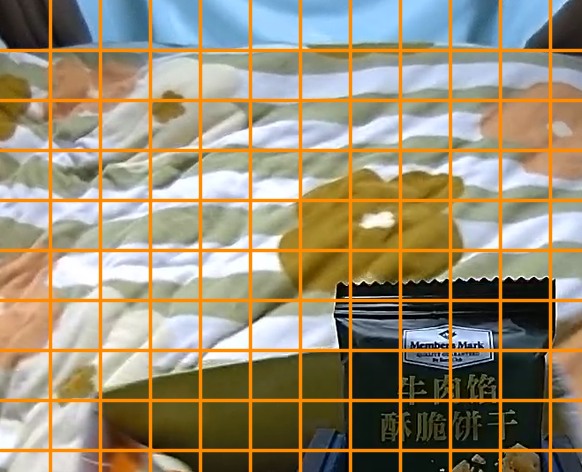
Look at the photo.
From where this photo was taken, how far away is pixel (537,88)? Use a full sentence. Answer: The estimated depth of pixel (537,88) from the camera is 1006 millimeters.
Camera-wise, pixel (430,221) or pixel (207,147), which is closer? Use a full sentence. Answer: Of pixel (430,221) and pixel (207,147), nearest the camera position is pixel (430,221).
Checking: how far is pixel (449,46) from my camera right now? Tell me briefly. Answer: The depth of pixel (449,46) is 1115 millimeters.
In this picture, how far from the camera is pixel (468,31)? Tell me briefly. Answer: The image puts pixel (468,31) at a depth of 1352 millimeters.
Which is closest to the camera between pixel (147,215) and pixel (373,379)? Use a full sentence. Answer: Between pixel (147,215) and pixel (373,379), the one more in the foreground is pixel (373,379).
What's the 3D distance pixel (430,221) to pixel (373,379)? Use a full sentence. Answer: The real-world distance between pixel (430,221) and pixel (373,379) is approximately 690 millimeters.
